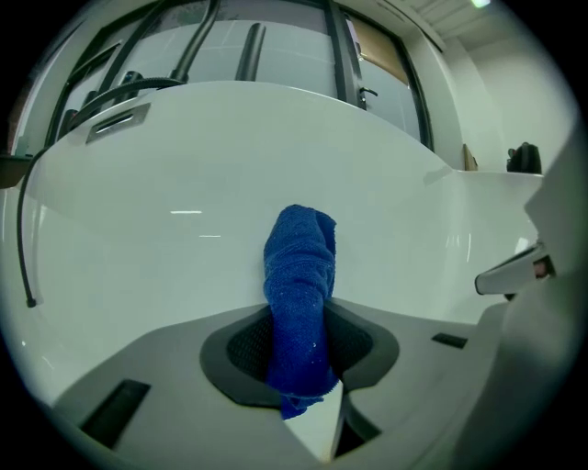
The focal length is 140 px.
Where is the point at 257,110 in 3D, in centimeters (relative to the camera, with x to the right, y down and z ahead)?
(-3.5, -11.6, 10.1)

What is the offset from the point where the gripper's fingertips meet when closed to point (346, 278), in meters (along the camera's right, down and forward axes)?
(0.042, -0.010, 0.017)

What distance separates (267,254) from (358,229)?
9.1 centimetres

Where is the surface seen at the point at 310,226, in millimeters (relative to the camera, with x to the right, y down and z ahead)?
(12, -6, 106)

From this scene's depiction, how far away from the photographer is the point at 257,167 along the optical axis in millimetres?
104

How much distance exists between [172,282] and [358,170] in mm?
201

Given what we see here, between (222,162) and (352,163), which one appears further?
(352,163)

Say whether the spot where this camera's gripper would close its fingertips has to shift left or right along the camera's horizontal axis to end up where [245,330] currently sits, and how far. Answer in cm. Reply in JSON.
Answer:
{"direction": "left", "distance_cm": 3.4}

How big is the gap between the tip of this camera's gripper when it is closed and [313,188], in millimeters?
94

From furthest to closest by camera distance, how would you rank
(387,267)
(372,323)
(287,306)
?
(387,267)
(287,306)
(372,323)

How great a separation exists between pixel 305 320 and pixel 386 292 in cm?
12.5

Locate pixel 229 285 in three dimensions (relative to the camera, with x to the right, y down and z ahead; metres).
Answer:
(-0.051, 0.039, 0.098)

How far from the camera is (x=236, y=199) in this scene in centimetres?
10.0

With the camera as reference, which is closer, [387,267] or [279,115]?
[279,115]

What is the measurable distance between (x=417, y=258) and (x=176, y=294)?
0.288 meters

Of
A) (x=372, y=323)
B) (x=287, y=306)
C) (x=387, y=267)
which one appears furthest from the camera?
(x=387, y=267)

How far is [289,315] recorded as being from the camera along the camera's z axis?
0.272 ft

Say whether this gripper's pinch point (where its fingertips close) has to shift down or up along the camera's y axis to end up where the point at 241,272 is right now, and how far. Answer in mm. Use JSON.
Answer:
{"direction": "up", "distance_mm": 24}

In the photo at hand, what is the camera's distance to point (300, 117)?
0.370 feet

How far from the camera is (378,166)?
140 mm

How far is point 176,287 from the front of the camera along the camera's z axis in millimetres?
86

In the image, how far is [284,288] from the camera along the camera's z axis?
0.091 meters

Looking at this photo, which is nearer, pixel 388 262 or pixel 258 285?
pixel 258 285

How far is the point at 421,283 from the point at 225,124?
329mm

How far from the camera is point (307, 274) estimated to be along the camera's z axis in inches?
3.69

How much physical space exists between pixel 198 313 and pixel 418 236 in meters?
0.277

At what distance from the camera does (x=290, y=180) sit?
11.2 centimetres
